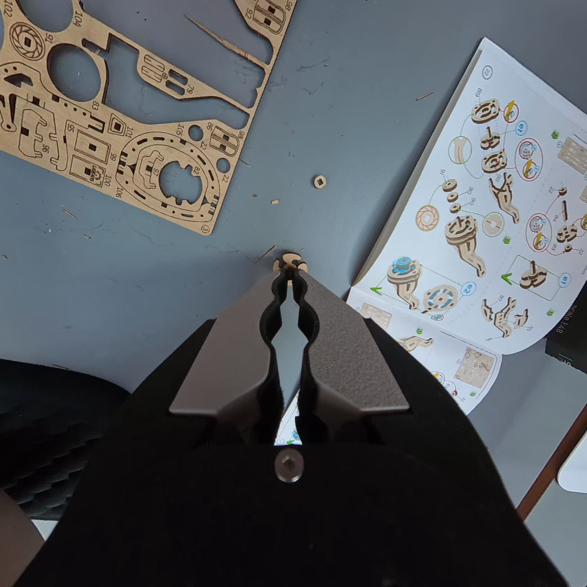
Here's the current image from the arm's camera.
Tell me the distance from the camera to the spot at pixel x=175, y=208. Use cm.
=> That's 14.4 cm.
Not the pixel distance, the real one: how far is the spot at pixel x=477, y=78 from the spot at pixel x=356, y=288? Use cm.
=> About 13.3 cm apart.
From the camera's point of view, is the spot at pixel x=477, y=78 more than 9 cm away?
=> yes
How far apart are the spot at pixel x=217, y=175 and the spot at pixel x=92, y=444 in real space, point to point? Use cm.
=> My estimate is 19.9 cm.
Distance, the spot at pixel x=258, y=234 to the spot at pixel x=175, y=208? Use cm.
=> Estimated: 5.0 cm.
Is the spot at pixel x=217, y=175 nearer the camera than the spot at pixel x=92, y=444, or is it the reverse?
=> It looks like the spot at pixel x=217, y=175 is nearer.
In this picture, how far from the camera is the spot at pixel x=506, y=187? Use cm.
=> Looks like 15.0 cm.
